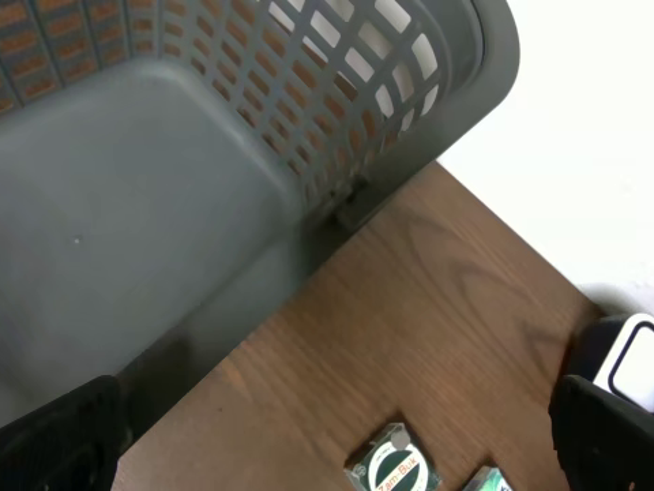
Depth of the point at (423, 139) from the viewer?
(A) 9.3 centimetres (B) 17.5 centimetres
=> B
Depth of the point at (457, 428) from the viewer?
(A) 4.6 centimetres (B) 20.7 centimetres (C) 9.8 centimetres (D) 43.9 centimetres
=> D
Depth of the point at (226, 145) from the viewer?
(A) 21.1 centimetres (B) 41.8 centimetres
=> B
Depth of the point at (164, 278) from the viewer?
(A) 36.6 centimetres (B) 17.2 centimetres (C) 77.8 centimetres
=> A
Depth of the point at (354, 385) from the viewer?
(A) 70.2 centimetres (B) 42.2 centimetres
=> B
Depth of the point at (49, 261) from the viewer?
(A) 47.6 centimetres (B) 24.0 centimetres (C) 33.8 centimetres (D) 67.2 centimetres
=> C
